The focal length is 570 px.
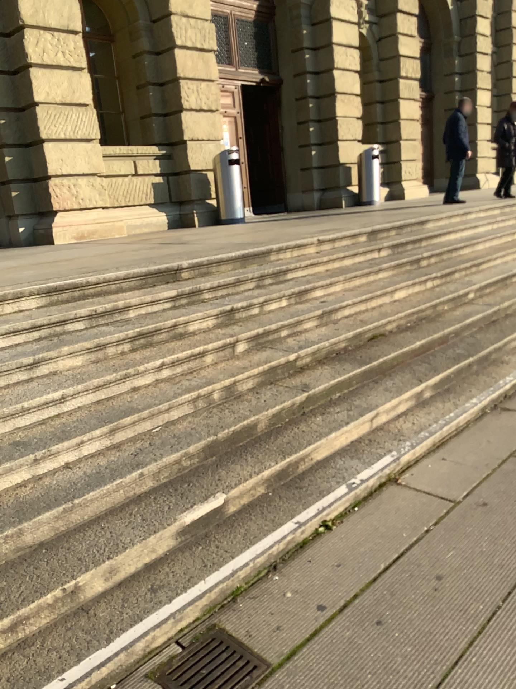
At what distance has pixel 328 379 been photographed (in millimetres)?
3709

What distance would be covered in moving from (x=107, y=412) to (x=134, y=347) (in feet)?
2.11

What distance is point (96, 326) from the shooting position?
12.1 feet

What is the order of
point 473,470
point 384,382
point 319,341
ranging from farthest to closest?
1. point 319,341
2. point 384,382
3. point 473,470

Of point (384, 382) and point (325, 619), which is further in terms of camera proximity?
point (384, 382)

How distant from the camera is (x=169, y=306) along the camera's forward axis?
4.15 metres

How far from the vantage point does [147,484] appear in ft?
8.75

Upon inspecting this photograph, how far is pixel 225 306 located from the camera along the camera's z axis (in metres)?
4.35

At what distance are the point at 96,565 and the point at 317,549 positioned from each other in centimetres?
96

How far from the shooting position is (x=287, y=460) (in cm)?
297

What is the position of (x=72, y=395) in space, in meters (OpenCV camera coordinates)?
(-1.00, 0.32, 3.06)

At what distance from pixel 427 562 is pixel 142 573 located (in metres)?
1.19

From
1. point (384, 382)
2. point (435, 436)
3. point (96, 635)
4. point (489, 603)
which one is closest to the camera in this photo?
point (96, 635)

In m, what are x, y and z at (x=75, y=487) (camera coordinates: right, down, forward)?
(-0.82, 0.68, 2.55)

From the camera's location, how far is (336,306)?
4758 mm

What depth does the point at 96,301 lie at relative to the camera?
3.97m

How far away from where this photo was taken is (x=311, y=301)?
15.7 feet

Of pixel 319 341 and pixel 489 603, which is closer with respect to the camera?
pixel 489 603

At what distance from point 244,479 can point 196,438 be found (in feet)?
1.20

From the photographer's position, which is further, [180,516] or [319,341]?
[319,341]

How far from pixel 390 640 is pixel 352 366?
6.93ft

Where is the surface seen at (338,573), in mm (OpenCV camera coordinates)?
(345, 994, 2385)

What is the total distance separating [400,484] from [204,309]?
76.3 inches
